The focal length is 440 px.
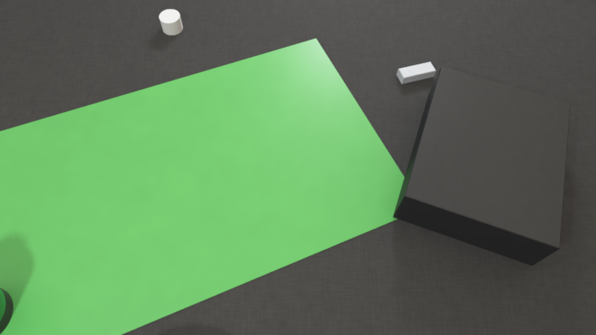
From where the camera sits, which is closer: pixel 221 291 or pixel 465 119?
pixel 221 291

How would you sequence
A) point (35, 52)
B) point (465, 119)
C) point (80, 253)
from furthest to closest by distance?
point (35, 52) → point (465, 119) → point (80, 253)

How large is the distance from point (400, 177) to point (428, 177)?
69mm

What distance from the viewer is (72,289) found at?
469 mm

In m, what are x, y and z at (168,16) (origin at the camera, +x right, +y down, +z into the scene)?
(-0.194, -0.226, 0.653)

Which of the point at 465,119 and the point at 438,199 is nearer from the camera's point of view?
the point at 438,199

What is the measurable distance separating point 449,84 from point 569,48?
0.273 metres

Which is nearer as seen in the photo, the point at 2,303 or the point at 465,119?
the point at 2,303

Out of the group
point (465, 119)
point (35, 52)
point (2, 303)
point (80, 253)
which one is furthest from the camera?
point (35, 52)

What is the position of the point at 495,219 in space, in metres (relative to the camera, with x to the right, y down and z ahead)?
(0.209, 0.055, 0.462)

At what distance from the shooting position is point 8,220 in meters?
0.506

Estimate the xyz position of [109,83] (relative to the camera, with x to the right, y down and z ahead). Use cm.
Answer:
(-26.6, -11.9, 61.5)

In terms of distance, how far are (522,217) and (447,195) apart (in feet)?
0.264

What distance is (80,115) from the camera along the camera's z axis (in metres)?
0.585

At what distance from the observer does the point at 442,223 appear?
49.3 cm

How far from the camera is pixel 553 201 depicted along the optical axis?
0.475 meters

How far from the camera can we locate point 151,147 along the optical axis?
0.563m

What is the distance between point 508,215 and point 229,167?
32.7 centimetres

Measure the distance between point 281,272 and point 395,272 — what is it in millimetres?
128

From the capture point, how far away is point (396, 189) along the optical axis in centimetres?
54.3

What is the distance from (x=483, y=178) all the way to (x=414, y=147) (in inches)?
3.76

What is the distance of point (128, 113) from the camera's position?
1.930ft

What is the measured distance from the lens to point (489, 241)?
1.600 feet
